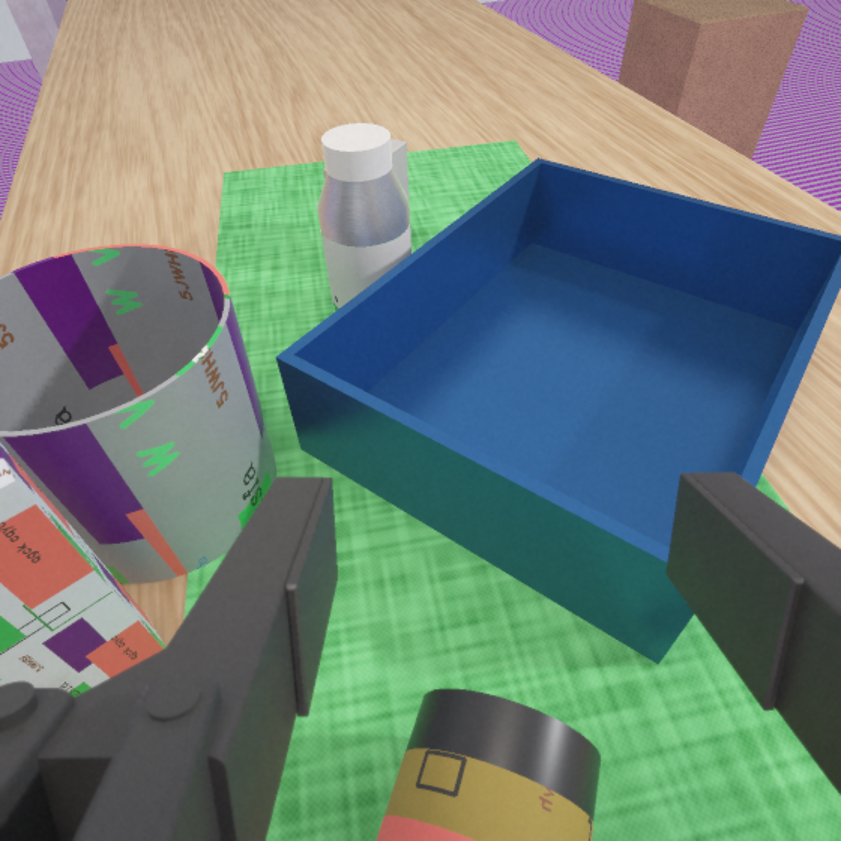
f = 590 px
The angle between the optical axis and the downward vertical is 43 deg.
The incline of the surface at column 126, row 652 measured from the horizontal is 90 deg.
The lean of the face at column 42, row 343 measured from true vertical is 2 deg.
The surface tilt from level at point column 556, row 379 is 0 deg.
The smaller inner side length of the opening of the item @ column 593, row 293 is 15.6 centimetres.
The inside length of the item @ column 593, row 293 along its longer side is 19.9 centimetres.
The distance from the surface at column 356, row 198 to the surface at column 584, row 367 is 13.4 centimetres.
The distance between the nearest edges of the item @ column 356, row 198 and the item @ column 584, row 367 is 1.0 centimetres.
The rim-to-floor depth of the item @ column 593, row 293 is 5.0 centimetres.
